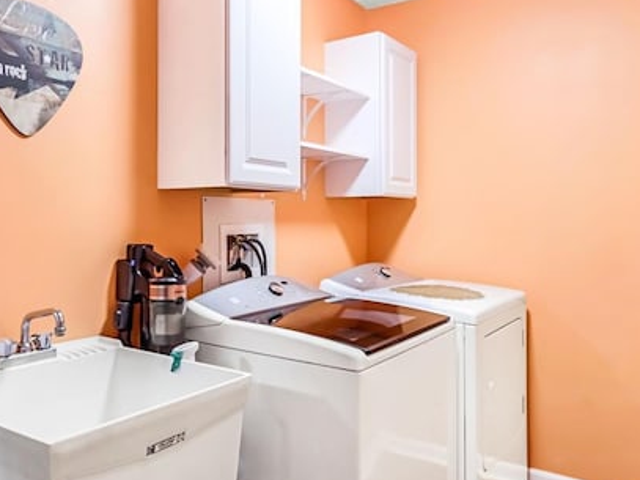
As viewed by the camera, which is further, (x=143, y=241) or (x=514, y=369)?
(x=514, y=369)

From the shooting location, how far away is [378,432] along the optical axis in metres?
1.52

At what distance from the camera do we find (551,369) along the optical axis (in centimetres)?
258

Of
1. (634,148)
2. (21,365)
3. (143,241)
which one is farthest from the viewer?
(634,148)

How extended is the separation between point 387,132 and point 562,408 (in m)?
1.53

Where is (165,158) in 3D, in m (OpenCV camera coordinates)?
(-0.52, -0.28, 1.85)

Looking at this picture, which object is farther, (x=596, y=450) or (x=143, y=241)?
(x=596, y=450)

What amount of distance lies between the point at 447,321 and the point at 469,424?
1.29 ft

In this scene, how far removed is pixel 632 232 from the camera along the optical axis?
7.77 feet

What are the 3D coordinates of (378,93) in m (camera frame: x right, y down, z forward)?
(0.28, -0.70, 2.60)

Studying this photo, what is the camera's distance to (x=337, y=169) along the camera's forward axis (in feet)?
8.95

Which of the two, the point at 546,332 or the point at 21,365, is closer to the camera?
the point at 21,365

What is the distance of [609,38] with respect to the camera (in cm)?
240

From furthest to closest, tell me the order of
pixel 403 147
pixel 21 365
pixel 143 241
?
pixel 403 147, pixel 143 241, pixel 21 365

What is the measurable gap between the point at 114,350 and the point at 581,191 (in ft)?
6.78

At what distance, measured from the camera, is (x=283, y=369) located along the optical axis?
62.3 inches

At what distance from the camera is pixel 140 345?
1.76m

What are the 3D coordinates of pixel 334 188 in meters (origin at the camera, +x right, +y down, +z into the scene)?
(0.07, -0.26, 2.74)

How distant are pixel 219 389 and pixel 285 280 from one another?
3.02 ft

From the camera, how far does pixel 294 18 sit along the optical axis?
194 centimetres

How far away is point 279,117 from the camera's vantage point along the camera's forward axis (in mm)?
1890

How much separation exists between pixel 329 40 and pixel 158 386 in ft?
6.50

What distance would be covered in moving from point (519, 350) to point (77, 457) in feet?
6.51
